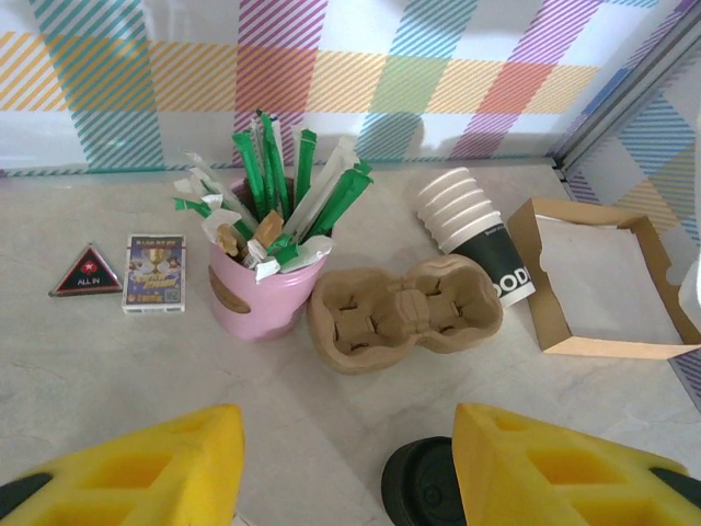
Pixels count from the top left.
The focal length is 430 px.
Tell me the distance from the camera to the brown cup carrier at pixel (x=405, y=318). Measure in inches.
Answer: about 17.7 in
Camera distance of the spot at (x=429, y=345) in inches?
Answer: about 18.1 in
Need the closer of the shallow cardboard box at pixel (x=602, y=285) and the spot at (x=382, y=26) to the camera.
Answer: the spot at (x=382, y=26)
Say how far the shallow cardboard box at pixel (x=602, y=285) is from the brown cup carrier at pixel (x=405, y=318). Measure in inches.
Answer: about 13.1 in
